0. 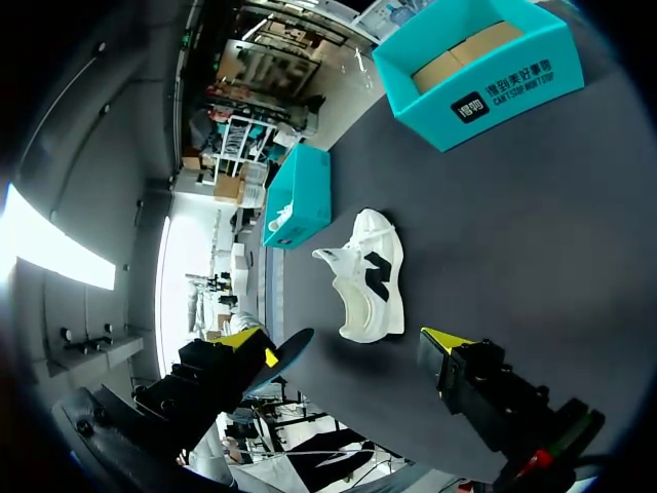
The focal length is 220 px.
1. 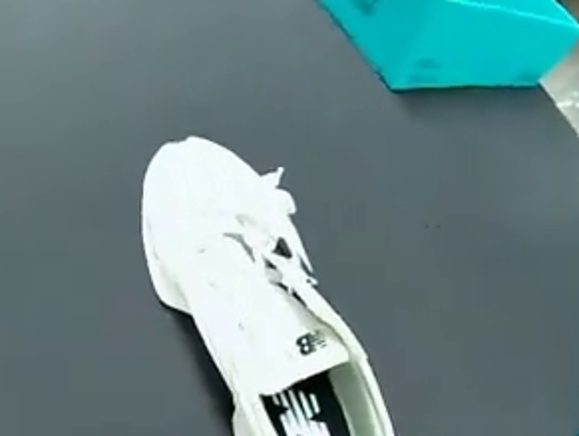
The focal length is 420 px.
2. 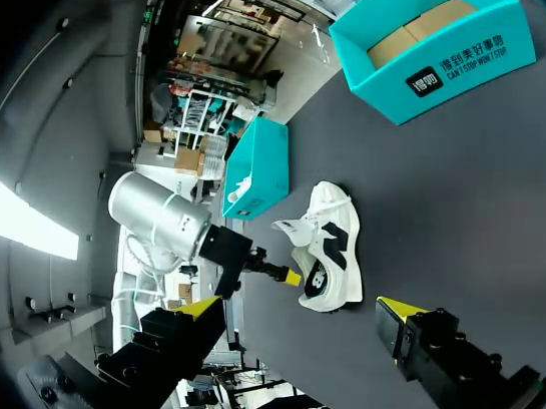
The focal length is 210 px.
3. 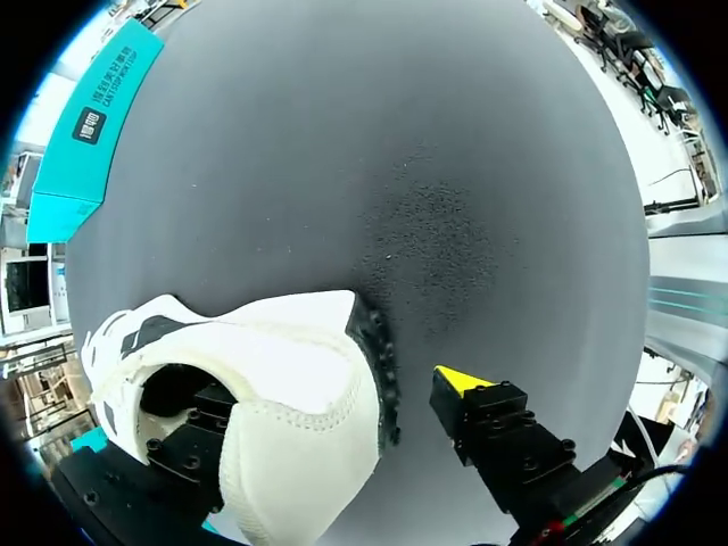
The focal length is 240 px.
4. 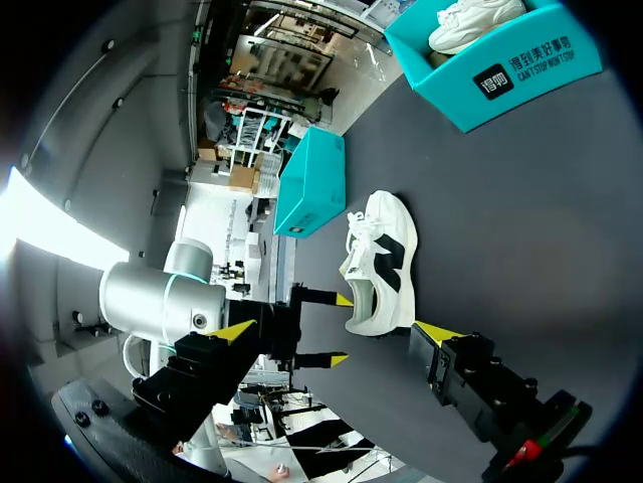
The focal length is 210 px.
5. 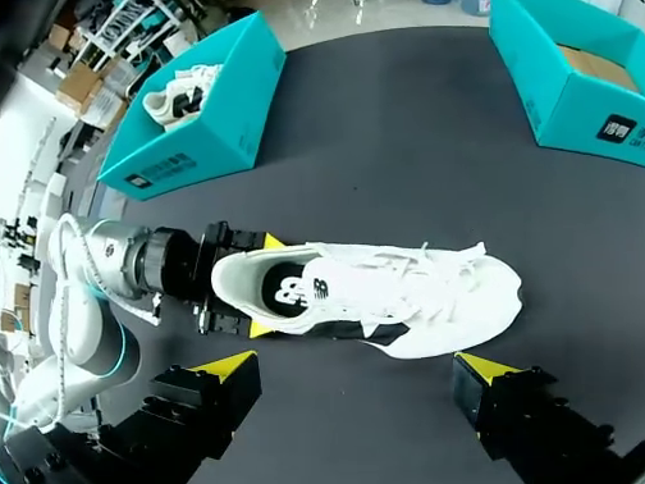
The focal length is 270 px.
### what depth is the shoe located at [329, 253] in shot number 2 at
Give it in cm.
The shoe located at [329, 253] in shot number 2 is at a depth of 38.5 centimetres.

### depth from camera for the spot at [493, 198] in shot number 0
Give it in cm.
The spot at [493, 198] in shot number 0 has a depth from the camera of 27.8 centimetres.

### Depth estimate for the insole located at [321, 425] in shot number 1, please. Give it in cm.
The insole located at [321, 425] in shot number 1 lies at roughly 24.0 centimetres from the camera.

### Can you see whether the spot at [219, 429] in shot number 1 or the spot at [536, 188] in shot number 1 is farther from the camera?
Between the spot at [536, 188] in shot number 1 and the spot at [219, 429] in shot number 1, the one that lies farther from the camera is the spot at [536, 188] in shot number 1.

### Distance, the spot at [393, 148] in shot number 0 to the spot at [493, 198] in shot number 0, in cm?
The spot at [393, 148] in shot number 0 and the spot at [493, 198] in shot number 0 sit about 29.5 centimetres from each other.

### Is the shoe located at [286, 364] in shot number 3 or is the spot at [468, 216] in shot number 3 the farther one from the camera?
Looking at the shoe located at [286, 364] in shot number 3 and the spot at [468, 216] in shot number 3, the one further back is the spot at [468, 216] in shot number 3.

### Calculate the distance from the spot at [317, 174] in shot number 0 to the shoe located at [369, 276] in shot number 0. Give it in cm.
Going straight from the spot at [317, 174] in shot number 0 to the shoe located at [369, 276] in shot number 0 covers 46.5 centimetres.

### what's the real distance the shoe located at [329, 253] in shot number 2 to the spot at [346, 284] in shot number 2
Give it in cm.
The vector from the shoe located at [329, 253] in shot number 2 to the spot at [346, 284] in shot number 2 has a length of 7.3 centimetres.

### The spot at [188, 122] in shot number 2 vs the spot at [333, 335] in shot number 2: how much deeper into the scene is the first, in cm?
How much farther the spot at [188, 122] in shot number 2 is than the spot at [333, 335] in shot number 2 from the camera: 325.2 centimetres.

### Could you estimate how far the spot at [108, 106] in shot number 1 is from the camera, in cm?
The depth of the spot at [108, 106] in shot number 1 is 37.8 centimetres.

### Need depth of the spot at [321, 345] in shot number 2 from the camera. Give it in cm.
From where the picture was taken, the spot at [321, 345] in shot number 2 is about 44.2 centimetres away.

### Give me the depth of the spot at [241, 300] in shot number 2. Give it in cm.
The image puts the spot at [241, 300] in shot number 2 at a depth of 100.3 centimetres.

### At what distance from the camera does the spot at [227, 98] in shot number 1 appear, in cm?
The z-distance from the camera to the spot at [227, 98] in shot number 1 is 40.6 centimetres.

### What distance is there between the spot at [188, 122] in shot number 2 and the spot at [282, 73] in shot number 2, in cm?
The estimated distance from the spot at [282, 73] in shot number 2 to the spot at [188, 122] in shot number 2 is 195.1 centimetres.

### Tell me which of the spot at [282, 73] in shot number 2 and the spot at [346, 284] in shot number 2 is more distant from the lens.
Of the spot at [282, 73] in shot number 2 and the spot at [346, 284] in shot number 2, the one farther from the camera is the spot at [282, 73] in shot number 2.

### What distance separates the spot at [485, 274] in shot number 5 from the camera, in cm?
Seen from the camera, the spot at [485, 274] in shot number 5 lies at a depth of 19.3 centimetres.

